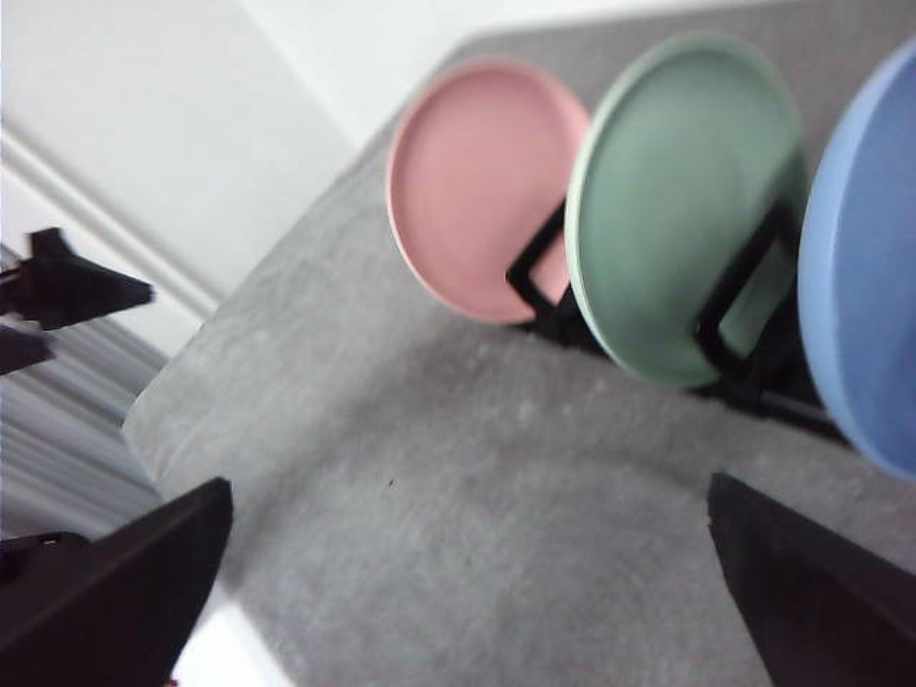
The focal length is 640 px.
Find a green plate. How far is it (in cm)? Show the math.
Pixel: (692, 150)
Endpoints: (604, 346), (757, 53)
Size in the image = √((757 - 604)² + (346 - 53)²) = 331 px
Physical size ≈ 19.3 cm
Distance from the camera = focal length × physical size / size in the image = 640 × 19.3 / 331 = 37.3 cm
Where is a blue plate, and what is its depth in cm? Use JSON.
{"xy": [856, 261], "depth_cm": 25.8}
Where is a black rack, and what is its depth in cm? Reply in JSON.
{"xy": [767, 382], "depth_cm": 39.3}
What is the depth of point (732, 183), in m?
0.406
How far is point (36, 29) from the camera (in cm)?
121.6
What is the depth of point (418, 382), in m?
0.588
